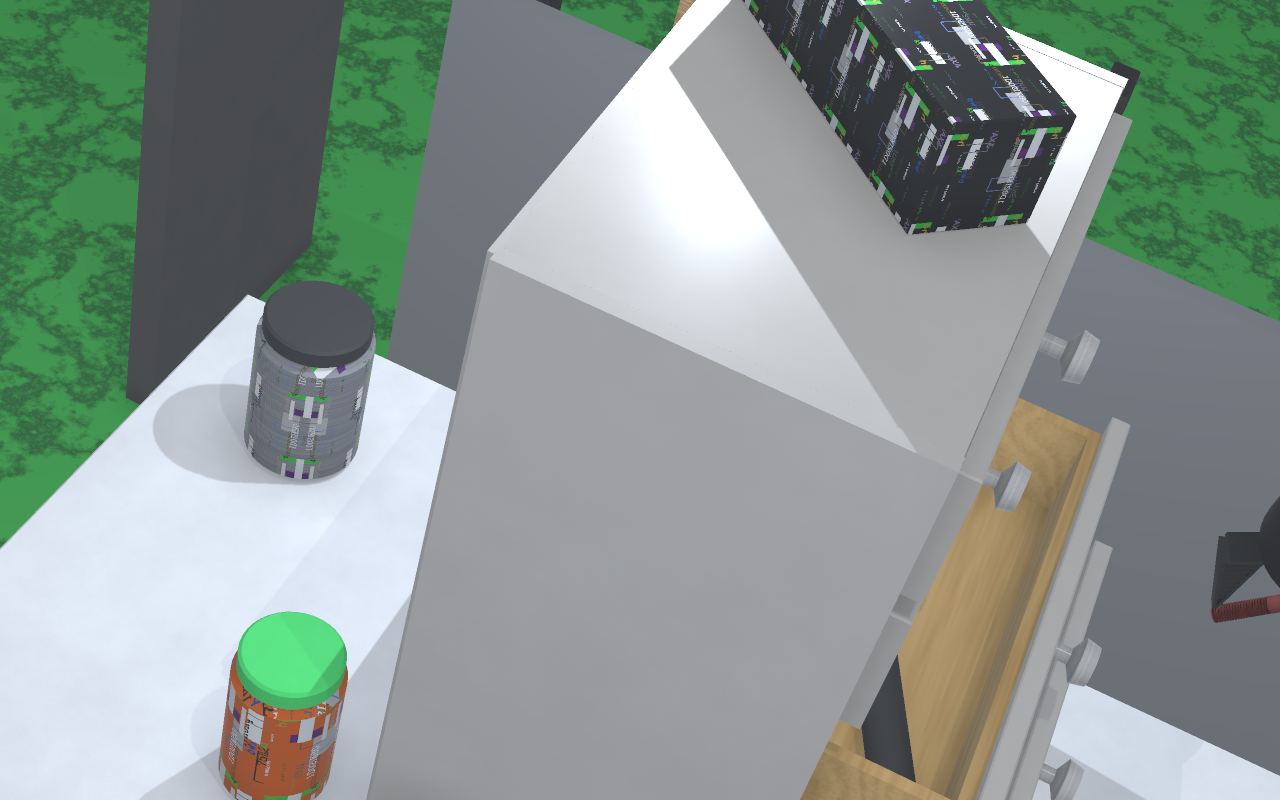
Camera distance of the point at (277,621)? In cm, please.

Roughly 115 centimetres.

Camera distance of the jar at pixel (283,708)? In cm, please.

Roughly 112 centimetres.

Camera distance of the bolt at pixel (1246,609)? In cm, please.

Roughly 128 centimetres.

